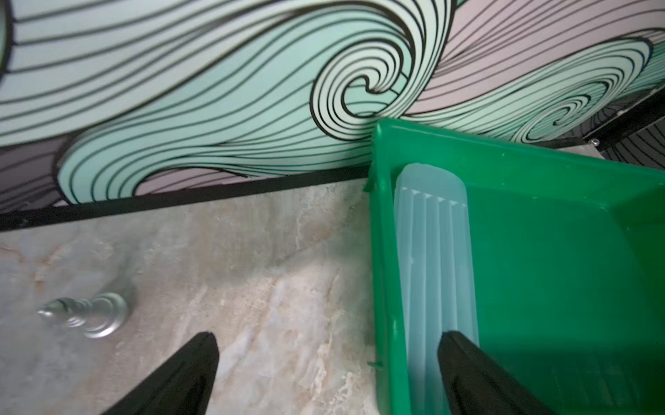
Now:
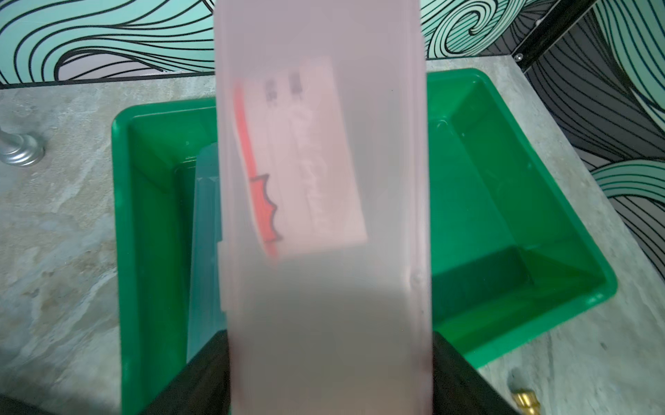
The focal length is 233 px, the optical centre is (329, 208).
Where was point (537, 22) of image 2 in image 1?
[620, 112]
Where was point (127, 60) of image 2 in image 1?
[216, 174]
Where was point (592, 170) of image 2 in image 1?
out of view
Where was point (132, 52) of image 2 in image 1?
[224, 164]
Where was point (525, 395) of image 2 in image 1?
out of view
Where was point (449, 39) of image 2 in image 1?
[533, 130]
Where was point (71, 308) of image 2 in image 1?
out of view
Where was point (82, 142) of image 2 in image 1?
[172, 290]
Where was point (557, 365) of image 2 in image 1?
out of view
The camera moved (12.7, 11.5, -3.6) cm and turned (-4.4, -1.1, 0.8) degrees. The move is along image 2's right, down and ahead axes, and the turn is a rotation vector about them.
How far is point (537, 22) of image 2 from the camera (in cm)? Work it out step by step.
In image 1: (620, 112)
Lens distortion: small, but non-square pixels can throw off triangulation
Estimated depth ≈ 39.8 cm
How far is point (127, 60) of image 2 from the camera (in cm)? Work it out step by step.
In image 1: (216, 174)
Lens distortion: small, but non-square pixels can throw off triangulation
Estimated depth ≈ 27.6 cm
